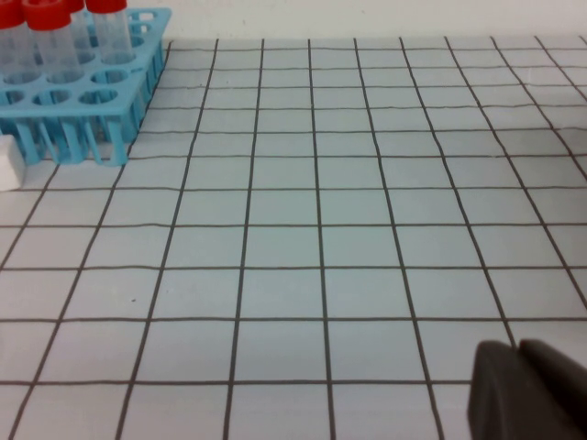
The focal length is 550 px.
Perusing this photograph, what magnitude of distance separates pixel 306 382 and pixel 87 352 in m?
0.107

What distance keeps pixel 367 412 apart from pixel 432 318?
0.067 m

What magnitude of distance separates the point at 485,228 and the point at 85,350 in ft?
0.788

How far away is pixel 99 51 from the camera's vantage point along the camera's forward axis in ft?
1.340

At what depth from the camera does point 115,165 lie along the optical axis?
0.385m

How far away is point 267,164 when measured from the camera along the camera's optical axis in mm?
392

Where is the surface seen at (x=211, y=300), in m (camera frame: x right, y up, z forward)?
(-0.040, -0.039, 0.297)

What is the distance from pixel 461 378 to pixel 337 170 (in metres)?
0.175

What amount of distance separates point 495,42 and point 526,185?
0.237m

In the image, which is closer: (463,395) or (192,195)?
(463,395)

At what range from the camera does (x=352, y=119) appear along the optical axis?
0.440m

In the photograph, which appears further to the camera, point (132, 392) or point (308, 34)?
point (308, 34)

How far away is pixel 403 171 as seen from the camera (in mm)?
388

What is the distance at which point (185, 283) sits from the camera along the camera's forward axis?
306mm

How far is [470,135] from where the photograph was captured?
425mm

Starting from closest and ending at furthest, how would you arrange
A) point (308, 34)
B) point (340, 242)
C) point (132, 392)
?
point (132, 392)
point (340, 242)
point (308, 34)

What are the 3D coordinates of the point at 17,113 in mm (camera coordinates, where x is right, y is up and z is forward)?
(-169, 72, 353)

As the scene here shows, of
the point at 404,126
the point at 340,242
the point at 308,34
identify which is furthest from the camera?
the point at 308,34

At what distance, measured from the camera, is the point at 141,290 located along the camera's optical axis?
0.989ft

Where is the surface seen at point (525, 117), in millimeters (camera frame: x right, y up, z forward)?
(190, 88, 445)

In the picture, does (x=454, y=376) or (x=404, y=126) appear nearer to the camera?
(x=454, y=376)

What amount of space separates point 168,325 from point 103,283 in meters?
0.049

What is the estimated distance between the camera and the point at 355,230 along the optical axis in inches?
13.44
